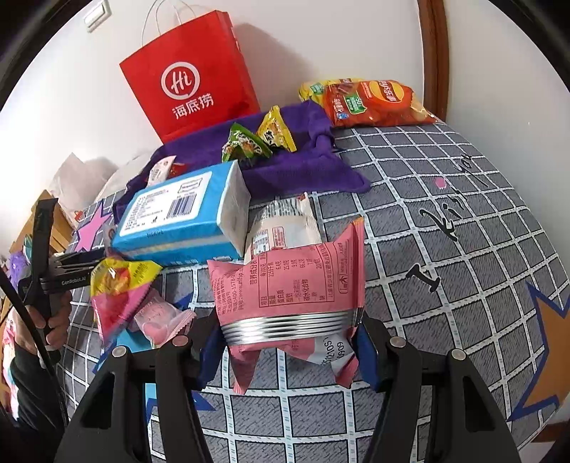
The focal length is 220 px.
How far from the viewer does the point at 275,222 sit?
7.75 inches

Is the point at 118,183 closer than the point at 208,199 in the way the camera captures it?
No

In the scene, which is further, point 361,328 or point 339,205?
point 339,205

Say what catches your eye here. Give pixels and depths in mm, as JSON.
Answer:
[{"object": "pink snack packet", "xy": [295, 281], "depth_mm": 85}, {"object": "red paper bag", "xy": [192, 78], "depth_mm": 299}]

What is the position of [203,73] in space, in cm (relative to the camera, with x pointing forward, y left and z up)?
(29.5, 16.0, 31.7)

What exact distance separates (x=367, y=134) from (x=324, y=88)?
0.147 m

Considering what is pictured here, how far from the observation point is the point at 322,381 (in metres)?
0.125

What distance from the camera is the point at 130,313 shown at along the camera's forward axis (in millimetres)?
165

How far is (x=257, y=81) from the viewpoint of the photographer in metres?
0.418

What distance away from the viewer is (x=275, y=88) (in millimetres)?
438

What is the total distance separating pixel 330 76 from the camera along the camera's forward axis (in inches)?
16.35

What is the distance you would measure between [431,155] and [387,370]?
11.94 inches

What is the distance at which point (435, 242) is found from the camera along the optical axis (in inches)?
6.66

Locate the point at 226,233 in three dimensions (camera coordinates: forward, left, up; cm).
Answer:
(17.7, 5.2, 0.8)

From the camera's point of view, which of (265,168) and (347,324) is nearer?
(347,324)

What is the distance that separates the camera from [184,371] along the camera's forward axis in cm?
6.0

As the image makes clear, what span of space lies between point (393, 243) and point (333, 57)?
18.96 inches

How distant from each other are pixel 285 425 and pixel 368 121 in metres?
0.397
